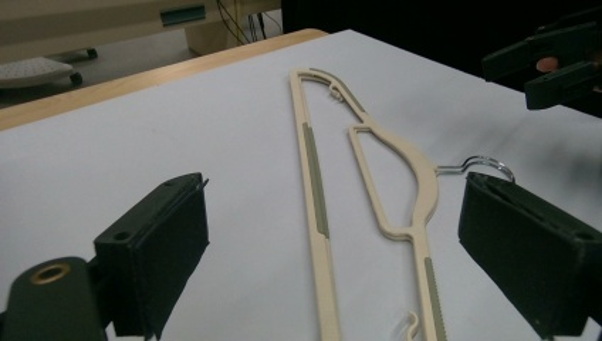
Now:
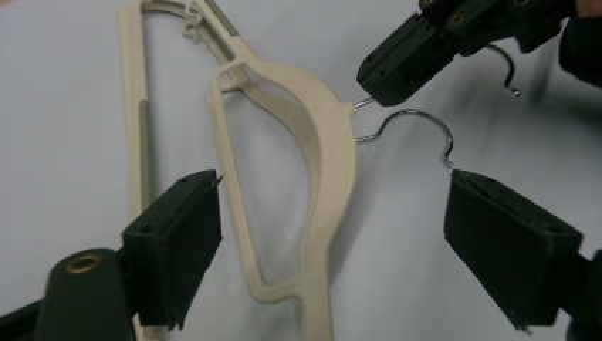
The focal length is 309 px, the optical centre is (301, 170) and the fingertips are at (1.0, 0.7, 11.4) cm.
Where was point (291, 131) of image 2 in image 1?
[405, 159]
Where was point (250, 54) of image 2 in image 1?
[373, 123]
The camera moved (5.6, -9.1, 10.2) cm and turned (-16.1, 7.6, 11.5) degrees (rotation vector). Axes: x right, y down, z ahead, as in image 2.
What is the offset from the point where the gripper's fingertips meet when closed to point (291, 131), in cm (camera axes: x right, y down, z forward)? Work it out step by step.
Match in image 1: (405, 159)
Lens distortion: small
With the camera's turn undone = (405, 159) rotated by (16.1, -7.6, -11.5) degrees = (353, 54)
Parallax in y = 54 - 131 = -77 px
Pixels from centre = 54 - 170 = -116 px
Depth = (focal length * move down - pixels from centre * move ahead) / parallax = (309 * (-9.1) - (-116) * 10.2) / (-77) = (-2811.9 - (-1183.2)) / (-77) = -1628.7 / (-77) = 21.2 cm
Right of the camera = (x - centre x) * depth / focal length = (291 - 301) * 21.2 / 309 = -0.7 cm
Down from the camera = (y - centre y) * depth / focal length = (131 - 170) * 21.2 / 309 = -2.7 cm
From the fingertips = (right, down, depth) - fingertips = (-0.7, -2.7, 21.2) - (1.0, 0.7, 11.4) = (-1.7, -3.4, 9.8) cm
Between the fingers? no
